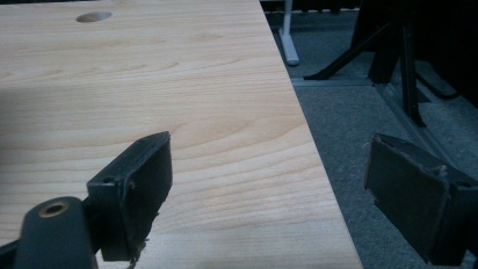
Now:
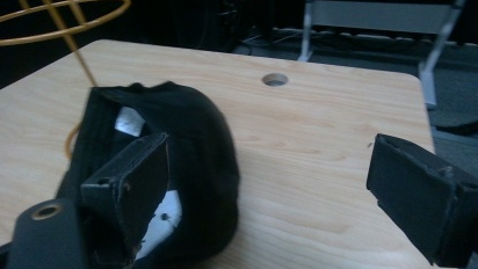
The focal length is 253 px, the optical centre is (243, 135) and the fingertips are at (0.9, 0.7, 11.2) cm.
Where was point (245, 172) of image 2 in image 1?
[32, 109]
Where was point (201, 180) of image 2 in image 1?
out of view
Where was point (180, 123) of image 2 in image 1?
out of view
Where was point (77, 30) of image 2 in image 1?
out of view
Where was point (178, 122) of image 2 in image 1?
out of view
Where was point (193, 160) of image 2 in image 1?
out of view
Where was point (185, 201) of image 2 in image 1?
out of view
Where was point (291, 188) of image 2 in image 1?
[102, 108]
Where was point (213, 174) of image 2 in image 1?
out of view
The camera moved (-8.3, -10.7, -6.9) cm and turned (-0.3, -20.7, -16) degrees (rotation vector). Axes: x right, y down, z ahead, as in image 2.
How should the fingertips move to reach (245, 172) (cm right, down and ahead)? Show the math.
Match in image 1: (32, 109)
Lens distortion: small
Without the rotation = (32, 109) rotated by (0.3, 20.7, 16) degrees = (166, 77)
Parallax in y = 77 - 172 = -95 px
Pixels from centre = 77 - 135 = -58 px
Depth = (focal length * move down - pixels from centre * move ahead) / parallax = (253 * (-10.7) - (-58) * (-6.9)) / (-95) = (-2707.1 - 400.2) / (-95) = -3107.3 / (-95) = 32.7 cm
Right of the camera = (x - centre x) * depth / focal length = (245 - 243) * 32.7 / 253 = 0.3 cm
Down from the camera = (y - centre y) * depth / focal length = (172 - 135) * 32.7 / 253 = 4.8 cm
From the fingertips = (right, down, depth) - fingertips = (0.3, 4.8, 32.7) - (0.9, 0.7, 11.2) = (-0.6, 4.1, 21.5) cm
Would the fingertips close on that exact spot? no
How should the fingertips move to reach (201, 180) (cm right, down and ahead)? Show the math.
Match in image 1: out of view, so can't triangulate
Estimated depth: about 16.2 cm
Right of the camera = (x - centre x) * depth / focal length = (201 - 243) * 16.2 / 253 = -2.7 cm
Down from the camera = (y - centre y) * depth / focal length = (180 - 135) * 16.2 / 253 = 2.9 cm
From the fingertips = (right, down, depth) - fingertips = (-2.7, 2.9, 16.2) - (0.9, 0.7, 11.2) = (-3.6, 2.2, 5.0) cm
Would the fingertips close on that exact spot? no
